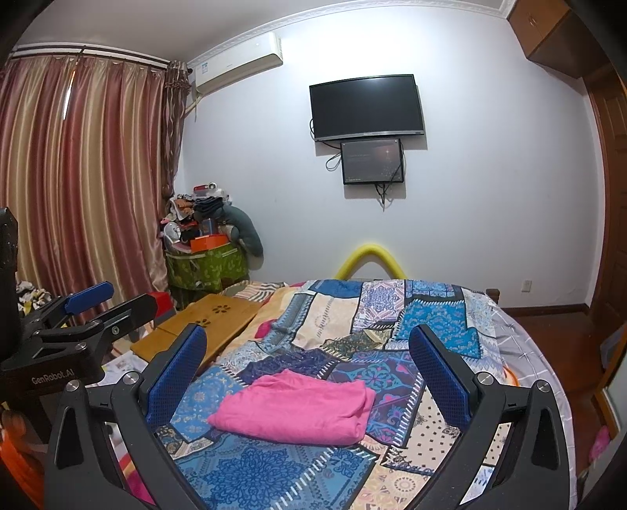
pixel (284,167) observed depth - 1.7 m
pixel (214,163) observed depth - 1.9 m
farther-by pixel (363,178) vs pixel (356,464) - 1.2 m
